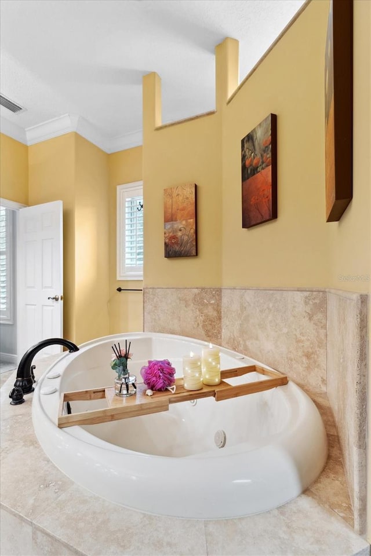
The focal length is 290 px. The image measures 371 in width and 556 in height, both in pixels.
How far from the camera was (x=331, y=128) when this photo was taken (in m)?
0.83

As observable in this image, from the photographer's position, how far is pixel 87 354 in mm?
1782

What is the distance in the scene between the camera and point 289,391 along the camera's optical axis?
111cm

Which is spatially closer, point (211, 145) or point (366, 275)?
point (366, 275)

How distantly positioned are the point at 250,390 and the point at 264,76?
64.2 inches

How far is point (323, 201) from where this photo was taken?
1235mm

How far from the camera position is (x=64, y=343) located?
162 centimetres

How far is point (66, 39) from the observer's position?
2.15 m

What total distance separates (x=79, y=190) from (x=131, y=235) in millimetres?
746

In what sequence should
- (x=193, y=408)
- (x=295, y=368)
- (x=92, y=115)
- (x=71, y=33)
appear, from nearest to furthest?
(x=295, y=368) < (x=193, y=408) < (x=71, y=33) < (x=92, y=115)

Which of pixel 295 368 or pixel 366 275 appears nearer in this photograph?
pixel 366 275

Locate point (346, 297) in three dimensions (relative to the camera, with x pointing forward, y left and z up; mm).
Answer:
(762, -419, -52)

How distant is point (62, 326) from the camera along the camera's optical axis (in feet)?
10.3

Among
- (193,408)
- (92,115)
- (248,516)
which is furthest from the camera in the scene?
(92,115)

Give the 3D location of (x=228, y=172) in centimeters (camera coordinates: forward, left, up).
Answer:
(204, -30, 74)

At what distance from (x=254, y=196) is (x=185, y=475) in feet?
4.63

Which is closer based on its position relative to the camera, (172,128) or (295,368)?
(295,368)

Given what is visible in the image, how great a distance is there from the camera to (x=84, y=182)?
330cm

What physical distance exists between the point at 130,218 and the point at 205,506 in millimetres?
3228

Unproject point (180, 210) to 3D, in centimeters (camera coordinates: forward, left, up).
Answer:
(224, 4, 52)

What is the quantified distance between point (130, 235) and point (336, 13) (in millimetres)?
2966

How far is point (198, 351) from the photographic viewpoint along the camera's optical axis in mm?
1908

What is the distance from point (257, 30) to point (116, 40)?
1011 millimetres
